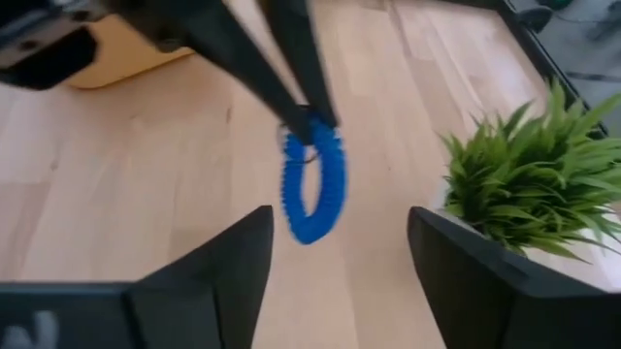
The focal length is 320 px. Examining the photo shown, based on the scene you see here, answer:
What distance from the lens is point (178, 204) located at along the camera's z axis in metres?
0.263

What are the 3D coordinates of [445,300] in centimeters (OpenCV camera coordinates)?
(3.5, 3.2, 8.1)

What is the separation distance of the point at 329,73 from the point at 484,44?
30.2cm

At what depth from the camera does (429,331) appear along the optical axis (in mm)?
255

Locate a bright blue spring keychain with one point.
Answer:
(315, 184)

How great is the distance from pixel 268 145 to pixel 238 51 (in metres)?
0.211

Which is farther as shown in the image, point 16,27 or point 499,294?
point 16,27

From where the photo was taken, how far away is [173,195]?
26.7cm

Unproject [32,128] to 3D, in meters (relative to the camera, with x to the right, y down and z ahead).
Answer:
(-0.239, -0.040, 0.270)

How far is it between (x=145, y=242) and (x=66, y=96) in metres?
0.170

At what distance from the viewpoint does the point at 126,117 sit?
0.970 ft

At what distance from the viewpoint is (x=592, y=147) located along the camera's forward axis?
0.187m

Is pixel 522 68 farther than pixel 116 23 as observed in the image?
Yes

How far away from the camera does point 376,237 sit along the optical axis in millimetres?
289

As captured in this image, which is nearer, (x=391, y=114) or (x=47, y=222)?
(x=47, y=222)

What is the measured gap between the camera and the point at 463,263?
0.073 metres

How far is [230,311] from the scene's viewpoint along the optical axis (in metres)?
0.068

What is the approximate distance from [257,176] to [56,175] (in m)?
0.161
